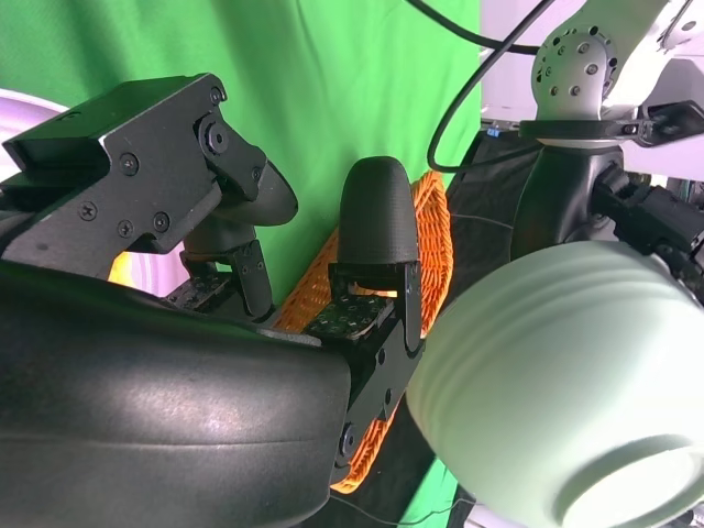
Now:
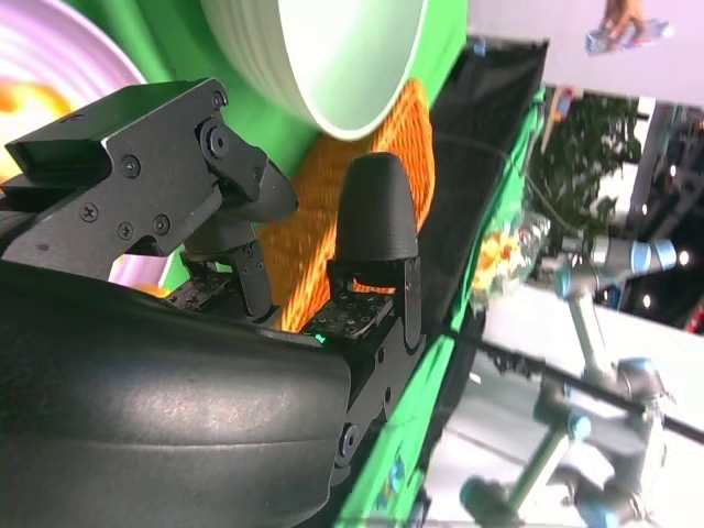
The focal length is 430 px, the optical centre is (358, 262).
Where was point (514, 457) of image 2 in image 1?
out of view
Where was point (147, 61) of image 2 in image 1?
hidden
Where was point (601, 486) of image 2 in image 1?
out of view
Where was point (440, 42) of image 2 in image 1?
[456, 129]
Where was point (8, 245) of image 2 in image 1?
on the gripper
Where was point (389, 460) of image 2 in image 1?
out of view
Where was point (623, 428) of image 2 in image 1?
out of view
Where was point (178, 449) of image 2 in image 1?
on the gripper
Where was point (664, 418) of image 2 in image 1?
out of view
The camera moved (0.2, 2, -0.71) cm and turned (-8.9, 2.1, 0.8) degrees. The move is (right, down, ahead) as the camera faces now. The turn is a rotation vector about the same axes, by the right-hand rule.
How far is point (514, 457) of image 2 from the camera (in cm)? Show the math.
Same point in image 1: out of view, so can't triangulate
Depth by eye ≈ 160.2 cm
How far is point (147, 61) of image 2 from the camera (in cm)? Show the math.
Same point in image 1: hidden, so can't triangulate
Depth by eye ≈ 24.4 cm
